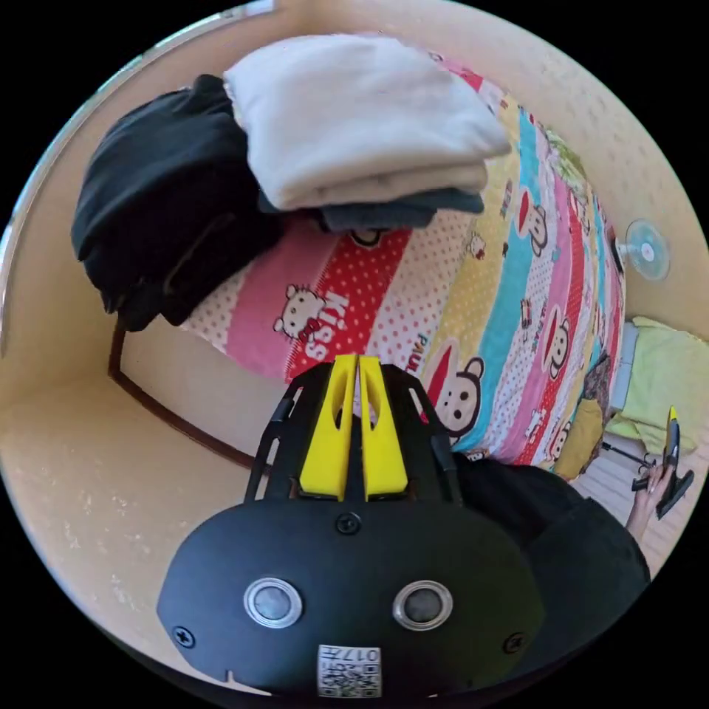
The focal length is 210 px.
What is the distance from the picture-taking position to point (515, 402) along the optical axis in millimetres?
433

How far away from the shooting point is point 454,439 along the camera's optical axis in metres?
0.408

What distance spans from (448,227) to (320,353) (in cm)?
34.6

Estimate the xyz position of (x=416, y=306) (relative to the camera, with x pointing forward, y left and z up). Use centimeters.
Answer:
(34.8, -10.3, 9.6)

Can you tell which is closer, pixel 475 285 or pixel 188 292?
pixel 188 292

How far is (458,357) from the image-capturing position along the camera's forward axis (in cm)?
38.2

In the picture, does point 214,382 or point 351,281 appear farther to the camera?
point 214,382

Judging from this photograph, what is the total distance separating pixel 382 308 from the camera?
0.341 metres

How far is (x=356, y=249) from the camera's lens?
31.8cm

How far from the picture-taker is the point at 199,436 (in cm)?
110.4

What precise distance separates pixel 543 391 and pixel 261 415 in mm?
1360

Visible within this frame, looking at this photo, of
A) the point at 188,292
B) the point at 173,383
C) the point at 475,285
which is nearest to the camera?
the point at 188,292

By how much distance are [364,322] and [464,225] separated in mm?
301

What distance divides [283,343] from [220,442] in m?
1.319

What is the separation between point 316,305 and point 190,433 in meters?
1.415

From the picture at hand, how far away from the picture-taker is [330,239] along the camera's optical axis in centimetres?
30.7

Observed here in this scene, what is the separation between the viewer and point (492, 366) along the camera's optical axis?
404mm

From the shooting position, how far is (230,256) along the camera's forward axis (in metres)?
0.250

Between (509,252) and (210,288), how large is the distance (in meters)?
0.623

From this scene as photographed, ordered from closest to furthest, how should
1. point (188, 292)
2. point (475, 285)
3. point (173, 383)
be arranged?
1. point (188, 292)
2. point (475, 285)
3. point (173, 383)

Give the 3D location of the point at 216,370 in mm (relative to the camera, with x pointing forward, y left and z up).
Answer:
(1056, 836, -48)

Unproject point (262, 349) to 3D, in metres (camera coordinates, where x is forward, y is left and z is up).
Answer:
(0.324, 0.159, 0.021)
